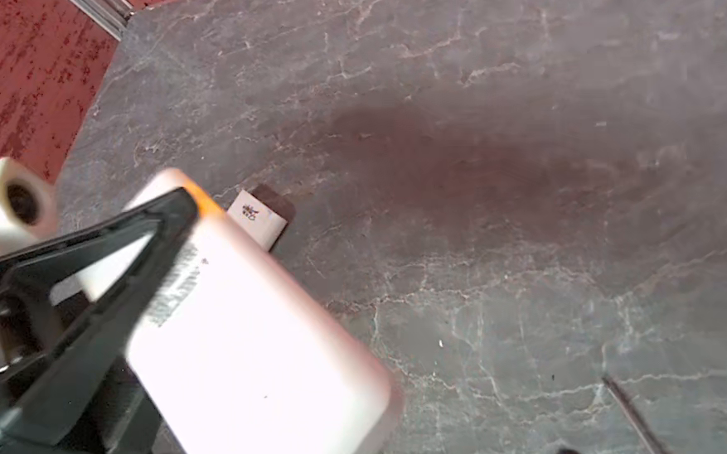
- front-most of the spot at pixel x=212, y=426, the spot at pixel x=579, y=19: spot at pixel x=212, y=426
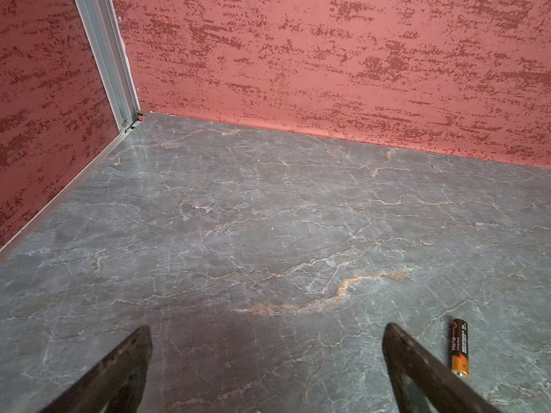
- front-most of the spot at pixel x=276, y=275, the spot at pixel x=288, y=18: spot at pixel x=276, y=275
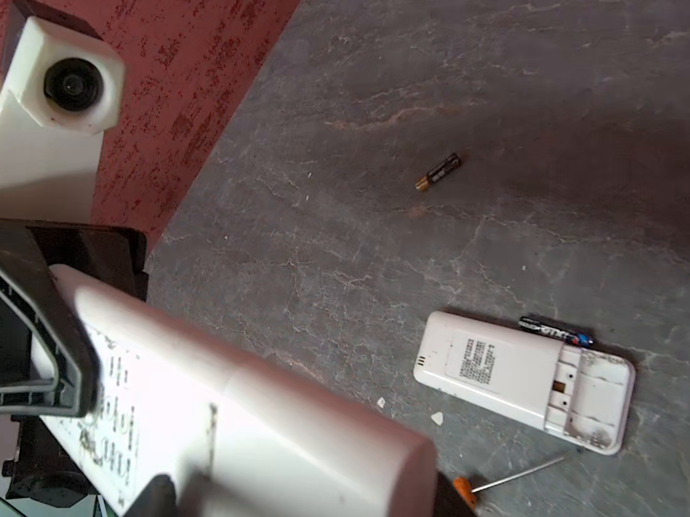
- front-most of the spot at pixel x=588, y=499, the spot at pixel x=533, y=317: spot at pixel x=588, y=499
